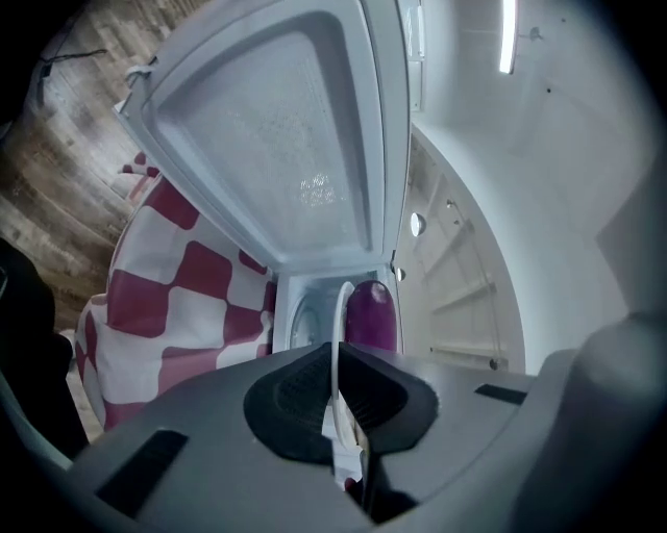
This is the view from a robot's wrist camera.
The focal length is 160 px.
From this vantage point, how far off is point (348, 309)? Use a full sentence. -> The camera sees point (348, 309) at a depth of 136 mm.
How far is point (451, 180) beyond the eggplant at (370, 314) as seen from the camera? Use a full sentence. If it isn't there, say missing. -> Compared with the eggplant at (370, 314), point (451, 180) is farther from the lens by 1457 mm.
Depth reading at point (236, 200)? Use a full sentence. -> The estimated depth of point (236, 200) from the camera is 156 mm.
